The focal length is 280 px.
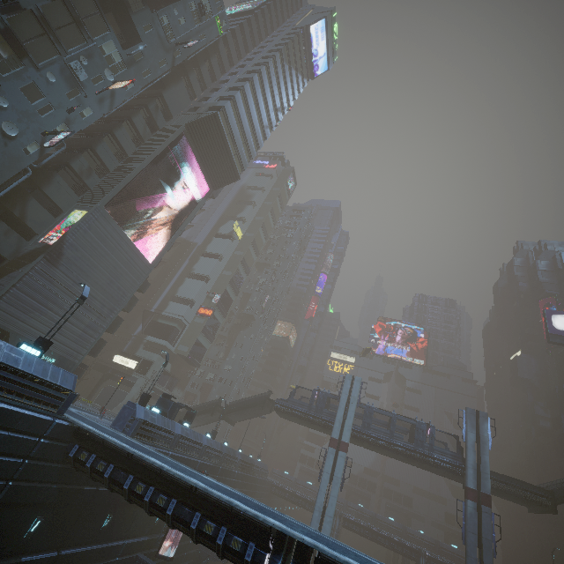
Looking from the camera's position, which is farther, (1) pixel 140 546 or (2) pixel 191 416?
(2) pixel 191 416

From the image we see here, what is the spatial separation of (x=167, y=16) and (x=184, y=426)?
43.4m

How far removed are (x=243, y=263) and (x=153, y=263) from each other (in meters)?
31.9

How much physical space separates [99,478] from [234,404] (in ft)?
88.1

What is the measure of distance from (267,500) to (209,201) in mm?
67727

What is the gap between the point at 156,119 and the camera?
33.6 metres

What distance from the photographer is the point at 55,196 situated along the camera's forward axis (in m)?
25.2

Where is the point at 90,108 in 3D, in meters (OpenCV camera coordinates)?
(-17.28, -15.61, 25.42)

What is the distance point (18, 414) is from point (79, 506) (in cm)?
835

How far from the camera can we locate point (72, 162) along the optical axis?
26078 millimetres

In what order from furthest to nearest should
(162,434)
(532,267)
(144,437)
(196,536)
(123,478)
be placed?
1. (532,267)
2. (162,434)
3. (144,437)
4. (123,478)
5. (196,536)

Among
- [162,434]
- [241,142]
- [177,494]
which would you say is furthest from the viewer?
[241,142]

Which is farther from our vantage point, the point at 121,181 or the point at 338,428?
the point at 338,428

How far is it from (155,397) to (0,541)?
37526 mm

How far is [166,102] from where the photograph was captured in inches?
1358

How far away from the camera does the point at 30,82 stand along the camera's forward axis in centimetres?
2127

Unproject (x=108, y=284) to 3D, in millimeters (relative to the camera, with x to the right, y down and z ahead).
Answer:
(-17318, 220, 28203)

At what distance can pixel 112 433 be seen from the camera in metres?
17.6

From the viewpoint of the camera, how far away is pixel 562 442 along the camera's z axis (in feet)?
180

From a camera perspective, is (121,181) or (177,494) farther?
(121,181)

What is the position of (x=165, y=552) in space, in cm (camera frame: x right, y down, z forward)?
(-1057, 2445, 2553)

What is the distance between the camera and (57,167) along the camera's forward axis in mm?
26109

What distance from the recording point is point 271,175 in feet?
252
